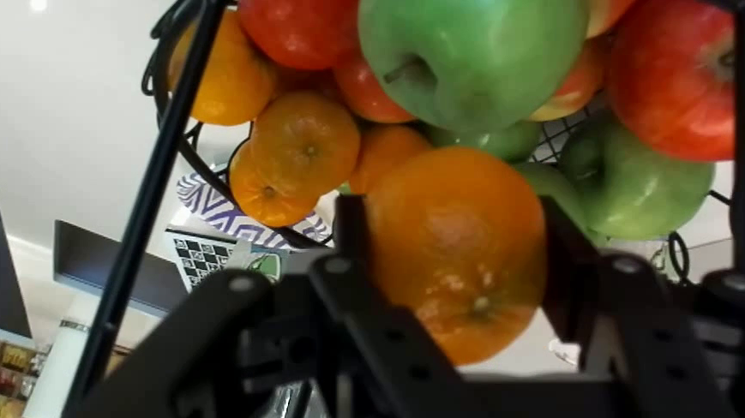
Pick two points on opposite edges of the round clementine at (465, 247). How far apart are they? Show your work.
Physical size ≈ 4.8 cm
Opposite edges: (391, 173), (533, 315)
Apparent size = sqrt((533 - 391)^2 + (315 - 173)^2) = 201 px
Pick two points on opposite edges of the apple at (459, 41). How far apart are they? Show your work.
Physical size ≈ 6.9 cm
Opposite edges: (359, 37), (580, 46)
Apparent size = sqrt((580 - 359)^2 + (46 - 37)^2) = 221 px
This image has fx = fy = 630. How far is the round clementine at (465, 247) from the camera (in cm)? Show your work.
Depth = focal length * physical size / apparent size = 630 * 4.8 / 201 = 15.0 cm
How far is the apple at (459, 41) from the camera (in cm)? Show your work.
Depth = focal length * physical size / apparent size = 630 * 6.9 / 221 = 19.7 cm
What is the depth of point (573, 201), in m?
0.333
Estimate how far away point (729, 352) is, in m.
0.115
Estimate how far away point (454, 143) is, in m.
0.331
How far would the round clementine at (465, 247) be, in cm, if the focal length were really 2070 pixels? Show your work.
Depth = focal length * physical size / apparent size = 2070 * 4.8 / 201 = 49.4 cm
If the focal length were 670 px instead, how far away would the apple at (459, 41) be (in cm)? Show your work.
Depth = focal length * physical size / apparent size = 670 * 6.9 / 221 = 20.9 cm
